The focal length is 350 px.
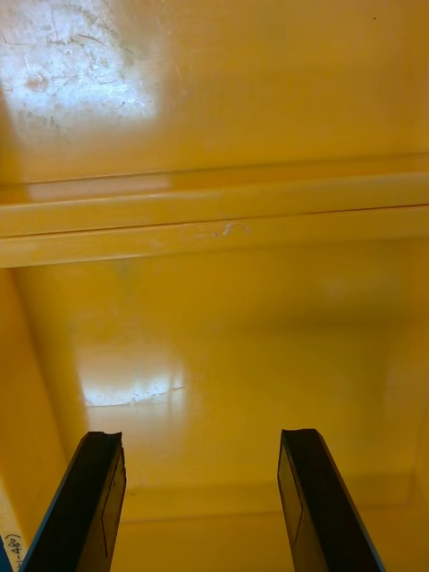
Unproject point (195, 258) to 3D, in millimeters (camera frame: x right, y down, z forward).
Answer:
(-7, -13, 236)

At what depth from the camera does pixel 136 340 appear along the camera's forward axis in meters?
0.26

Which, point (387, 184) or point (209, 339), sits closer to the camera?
point (387, 184)

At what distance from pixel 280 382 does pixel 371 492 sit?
14.8 cm

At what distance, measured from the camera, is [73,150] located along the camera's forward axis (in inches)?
8.40

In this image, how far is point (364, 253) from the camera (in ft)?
0.77

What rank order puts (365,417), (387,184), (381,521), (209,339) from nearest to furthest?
(387,184), (209,339), (365,417), (381,521)

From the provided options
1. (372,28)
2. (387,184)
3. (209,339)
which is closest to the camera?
(387,184)

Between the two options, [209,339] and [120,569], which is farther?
[120,569]

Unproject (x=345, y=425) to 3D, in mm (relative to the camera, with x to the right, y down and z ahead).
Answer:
(114, 121, 284)

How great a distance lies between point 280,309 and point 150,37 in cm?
18.5

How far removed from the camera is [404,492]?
0.31 meters

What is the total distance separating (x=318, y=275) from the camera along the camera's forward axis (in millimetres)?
240

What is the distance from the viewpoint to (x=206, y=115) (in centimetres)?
20.6

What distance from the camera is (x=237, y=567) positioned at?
0.942 feet

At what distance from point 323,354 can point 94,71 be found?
24.0 centimetres

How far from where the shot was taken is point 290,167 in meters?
0.21

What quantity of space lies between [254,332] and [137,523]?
0.22 m

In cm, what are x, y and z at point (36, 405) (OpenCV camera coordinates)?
(-12.6, 9.5, 26.0)

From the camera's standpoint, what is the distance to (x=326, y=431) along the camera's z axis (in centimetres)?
28.6

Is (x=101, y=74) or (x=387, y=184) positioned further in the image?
(x=101, y=74)

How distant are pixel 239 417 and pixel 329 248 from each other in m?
0.15

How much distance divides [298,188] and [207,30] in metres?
0.11
